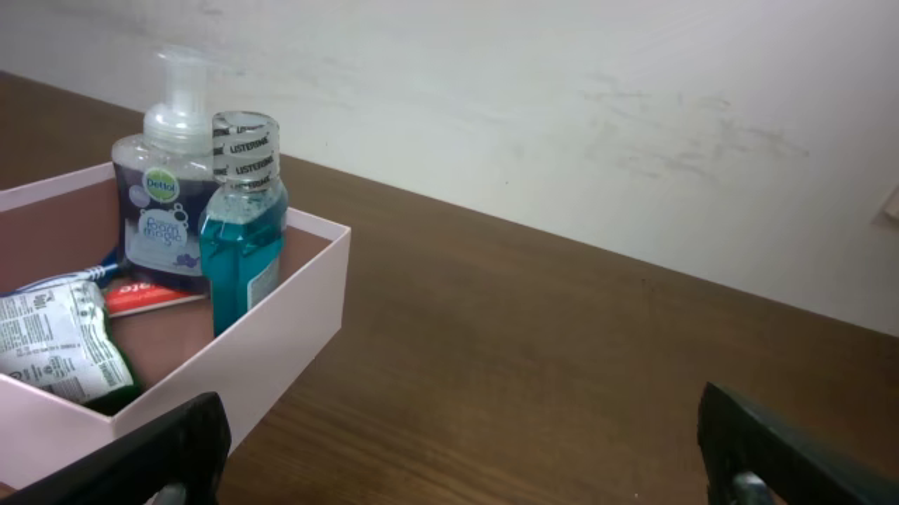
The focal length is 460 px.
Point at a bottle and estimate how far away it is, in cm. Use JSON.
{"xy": [245, 216], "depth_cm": 23.1}
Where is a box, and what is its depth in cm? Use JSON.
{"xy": [245, 365], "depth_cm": 24.0}
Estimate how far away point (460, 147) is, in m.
0.61
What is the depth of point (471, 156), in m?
0.61
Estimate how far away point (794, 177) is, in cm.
52.1
